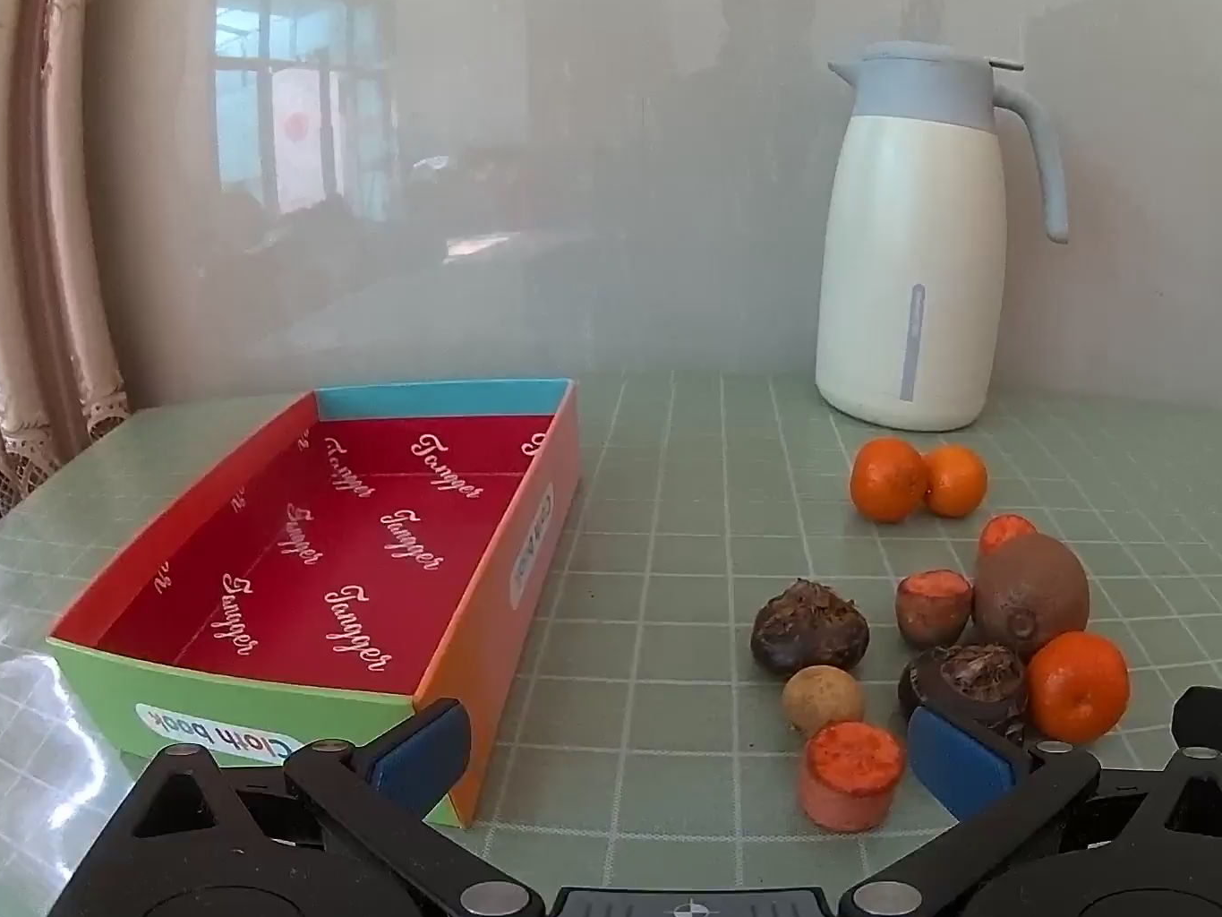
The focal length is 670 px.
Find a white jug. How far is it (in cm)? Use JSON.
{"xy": [907, 283], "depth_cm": 37.7}
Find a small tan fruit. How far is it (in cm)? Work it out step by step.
Position in the image: (823, 698)
Edges: (784, 711), (859, 684)
Size in pixels = sqrt((859 - 784)^2 + (711 - 684)^2) = 80 px
Actual size ≈ 2.5 cm
Depth = focal length * actual size / size in pixels = 670 * 2.5 / 80 = 20.9 cm
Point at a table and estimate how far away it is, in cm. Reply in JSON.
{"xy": [692, 482], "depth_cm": 36.6}
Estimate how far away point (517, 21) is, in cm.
39.1
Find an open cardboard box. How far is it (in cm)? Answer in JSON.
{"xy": [485, 642], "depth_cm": 20.2}
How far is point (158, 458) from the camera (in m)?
0.41
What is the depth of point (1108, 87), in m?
0.38
